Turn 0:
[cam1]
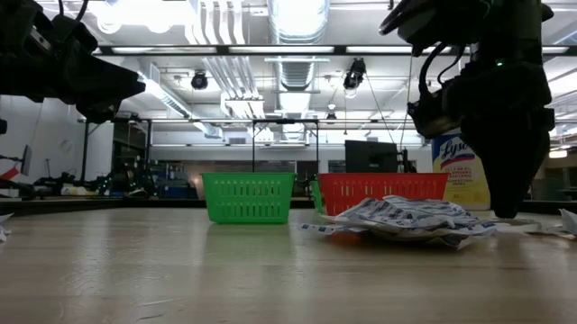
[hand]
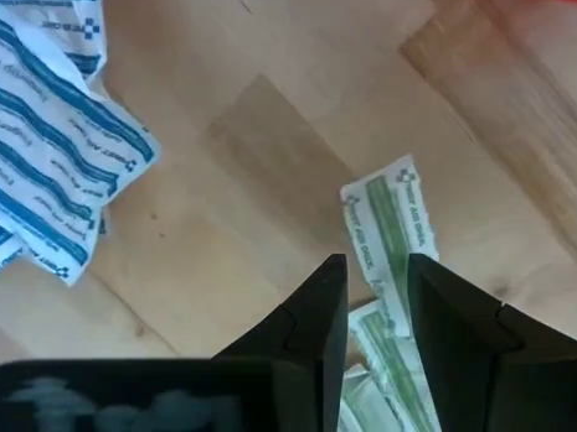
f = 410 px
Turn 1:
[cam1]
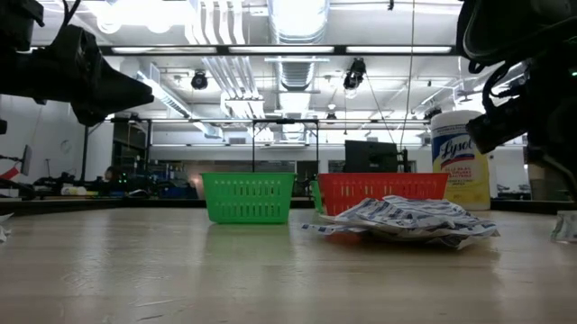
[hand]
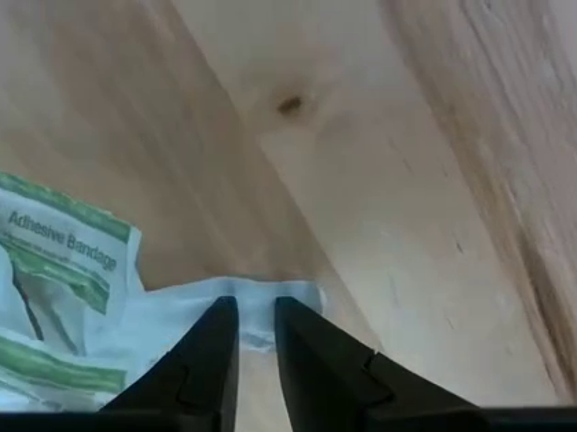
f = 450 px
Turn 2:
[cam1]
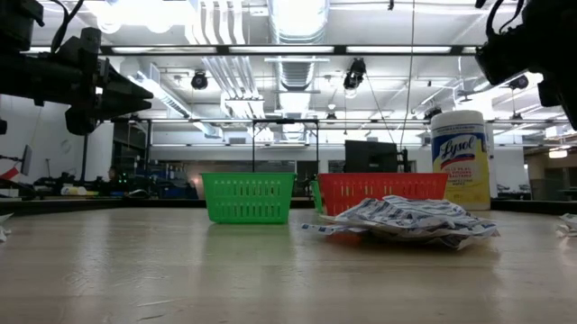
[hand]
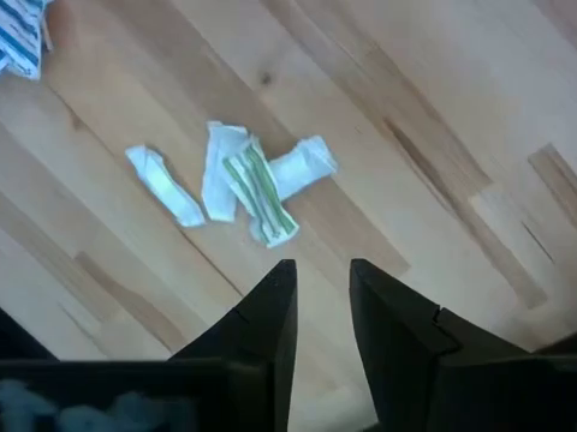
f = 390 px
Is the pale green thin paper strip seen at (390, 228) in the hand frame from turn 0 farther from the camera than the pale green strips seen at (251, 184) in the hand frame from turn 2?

nope

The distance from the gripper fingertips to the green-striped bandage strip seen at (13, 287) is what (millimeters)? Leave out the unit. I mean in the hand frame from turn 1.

59

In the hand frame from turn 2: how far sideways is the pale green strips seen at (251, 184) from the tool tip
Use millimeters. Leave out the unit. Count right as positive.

-34

